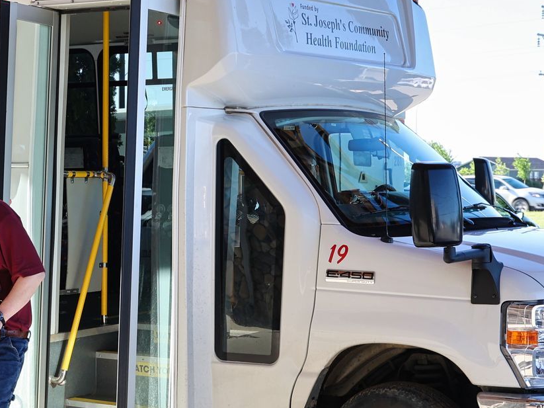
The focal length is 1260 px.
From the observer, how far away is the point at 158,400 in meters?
6.62

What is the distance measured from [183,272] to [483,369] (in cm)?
159

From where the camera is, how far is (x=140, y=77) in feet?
21.0

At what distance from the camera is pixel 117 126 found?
7.65 m

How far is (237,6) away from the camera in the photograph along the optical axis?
22.0ft

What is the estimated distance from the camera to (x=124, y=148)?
23.3ft

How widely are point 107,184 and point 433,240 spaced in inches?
85.8

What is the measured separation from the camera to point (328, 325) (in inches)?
253

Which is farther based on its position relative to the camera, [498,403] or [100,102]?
[100,102]

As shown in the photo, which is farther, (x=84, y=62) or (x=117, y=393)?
(x=84, y=62)

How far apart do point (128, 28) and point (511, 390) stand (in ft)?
9.97

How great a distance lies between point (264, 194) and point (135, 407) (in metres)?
1.30

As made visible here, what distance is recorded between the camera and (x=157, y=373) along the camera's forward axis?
21.8 feet

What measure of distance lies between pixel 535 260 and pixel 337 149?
125cm

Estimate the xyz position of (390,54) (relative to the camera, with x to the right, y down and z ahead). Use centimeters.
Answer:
(71, -91, 782)

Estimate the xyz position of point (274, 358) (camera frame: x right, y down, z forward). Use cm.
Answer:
(1, 80, 656)

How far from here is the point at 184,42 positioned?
6680mm

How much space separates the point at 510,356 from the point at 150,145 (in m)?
2.15

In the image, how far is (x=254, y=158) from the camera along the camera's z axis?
6622mm

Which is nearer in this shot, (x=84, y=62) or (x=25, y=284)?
(x=25, y=284)

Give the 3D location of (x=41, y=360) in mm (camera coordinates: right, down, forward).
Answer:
(-1278, 872, 6914)
